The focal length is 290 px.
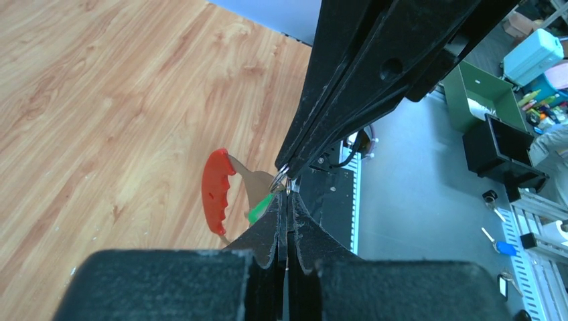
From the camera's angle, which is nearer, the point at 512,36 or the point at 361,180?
the point at 361,180

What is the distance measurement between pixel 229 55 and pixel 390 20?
1.715 ft

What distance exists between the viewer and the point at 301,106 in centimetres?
13.8

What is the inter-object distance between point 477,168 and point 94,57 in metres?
0.771

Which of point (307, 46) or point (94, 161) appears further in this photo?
point (307, 46)

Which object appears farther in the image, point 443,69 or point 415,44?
point 443,69

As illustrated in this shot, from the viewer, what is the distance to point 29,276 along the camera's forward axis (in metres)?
0.296

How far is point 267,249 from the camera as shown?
7.9 cm

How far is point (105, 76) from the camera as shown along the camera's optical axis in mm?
449

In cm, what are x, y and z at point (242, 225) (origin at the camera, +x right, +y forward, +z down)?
(-6.6, 40.4, 8.6)

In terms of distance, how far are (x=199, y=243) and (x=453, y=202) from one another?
48.9 centimetres

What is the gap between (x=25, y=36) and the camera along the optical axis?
1.425ft

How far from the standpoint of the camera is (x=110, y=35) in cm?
49.4

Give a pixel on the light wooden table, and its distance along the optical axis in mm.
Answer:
(100, 101), 424 mm

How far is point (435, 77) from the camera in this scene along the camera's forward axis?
0.140 m

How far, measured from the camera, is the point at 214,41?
57.6 centimetres

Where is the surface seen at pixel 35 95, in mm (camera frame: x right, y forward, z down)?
(-349, 394, -93)

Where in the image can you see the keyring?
(279, 178)
